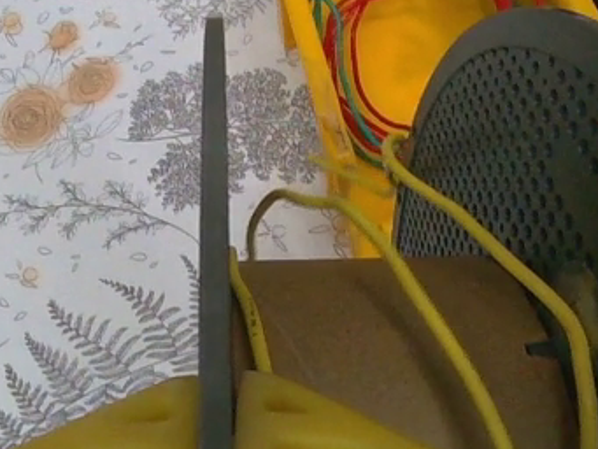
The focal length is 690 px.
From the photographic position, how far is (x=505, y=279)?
0.493ft

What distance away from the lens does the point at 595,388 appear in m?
0.13

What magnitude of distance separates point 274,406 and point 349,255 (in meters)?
0.26

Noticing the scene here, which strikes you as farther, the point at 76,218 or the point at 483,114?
the point at 76,218

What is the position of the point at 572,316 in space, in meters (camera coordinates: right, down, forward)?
(0.049, 0.016, 0.133)

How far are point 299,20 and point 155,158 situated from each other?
4.62 inches

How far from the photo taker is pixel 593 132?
0.13 meters

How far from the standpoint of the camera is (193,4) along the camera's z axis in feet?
1.29

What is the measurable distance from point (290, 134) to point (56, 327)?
0.16 meters

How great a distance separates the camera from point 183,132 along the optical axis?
0.37m

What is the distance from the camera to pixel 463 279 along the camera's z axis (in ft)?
0.49

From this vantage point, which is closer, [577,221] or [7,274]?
[577,221]

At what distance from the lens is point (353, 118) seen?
34.1 cm

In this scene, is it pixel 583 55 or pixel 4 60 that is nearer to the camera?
pixel 583 55

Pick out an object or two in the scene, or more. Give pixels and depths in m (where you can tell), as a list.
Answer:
- yellow bin [407,55]: 0.372 m
- yellow cable [434,327]
- brown cardboard core [390,353]

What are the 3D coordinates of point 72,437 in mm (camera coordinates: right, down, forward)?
(-25, 23, 74)

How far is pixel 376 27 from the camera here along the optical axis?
1.239 ft

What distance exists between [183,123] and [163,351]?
0.12 metres
